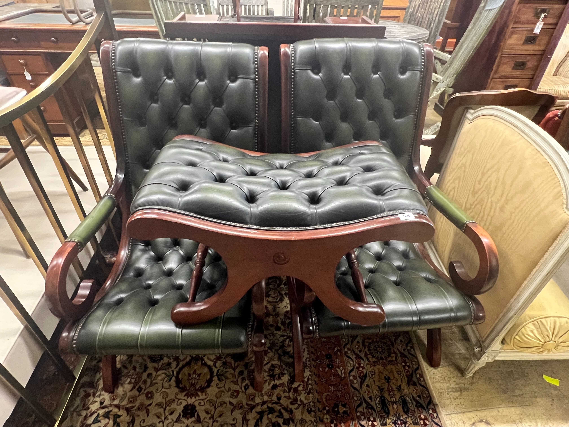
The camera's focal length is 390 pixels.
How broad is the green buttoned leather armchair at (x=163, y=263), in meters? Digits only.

0.507

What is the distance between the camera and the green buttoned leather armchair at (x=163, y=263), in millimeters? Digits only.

1109

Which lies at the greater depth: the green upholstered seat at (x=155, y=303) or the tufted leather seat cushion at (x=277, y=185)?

green upholstered seat

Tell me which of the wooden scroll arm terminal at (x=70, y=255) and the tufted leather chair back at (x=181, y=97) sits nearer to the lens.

wooden scroll arm terminal

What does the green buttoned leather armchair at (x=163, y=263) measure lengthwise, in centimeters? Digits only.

101.2

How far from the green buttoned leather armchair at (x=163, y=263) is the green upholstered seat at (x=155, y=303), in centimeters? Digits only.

13.6

